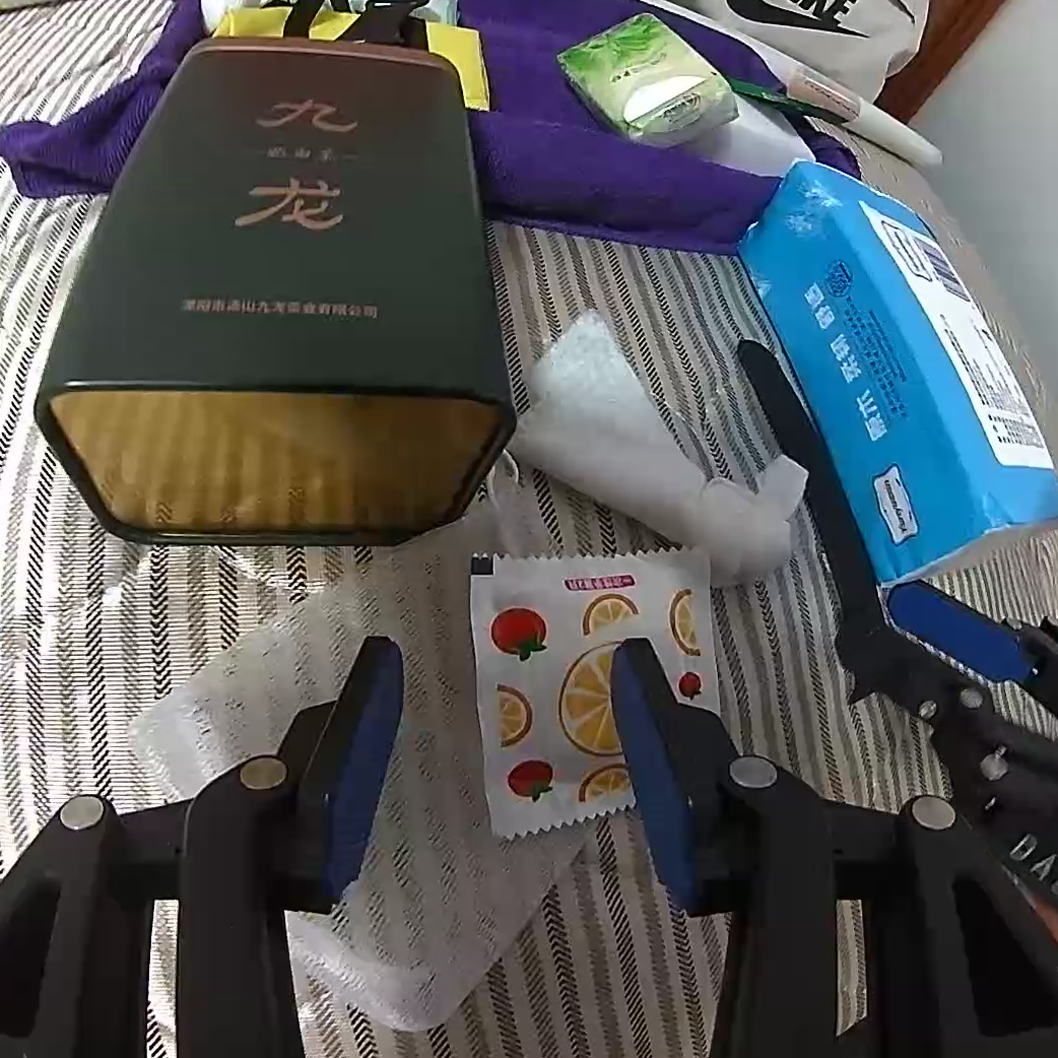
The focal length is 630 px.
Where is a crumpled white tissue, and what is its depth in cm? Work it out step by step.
Pixel: (648, 441)
Edges: (532, 368), (786, 559)
Apparent size = √((786 − 532)² + (559 − 368)²) = 318 px
True size ≈ 8.9 cm
Distance from the camera = focal length × true size ÷ apparent size = 630 × 8.9 ÷ 318 = 17.6 cm
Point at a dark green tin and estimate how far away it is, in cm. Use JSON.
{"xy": [282, 278], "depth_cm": 9.0}
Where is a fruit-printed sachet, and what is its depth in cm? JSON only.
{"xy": [588, 685], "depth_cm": 13.5}
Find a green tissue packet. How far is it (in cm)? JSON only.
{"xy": [648, 80], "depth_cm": 22.1}
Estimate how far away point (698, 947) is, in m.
0.12
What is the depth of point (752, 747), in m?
0.15
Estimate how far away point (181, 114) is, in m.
0.10
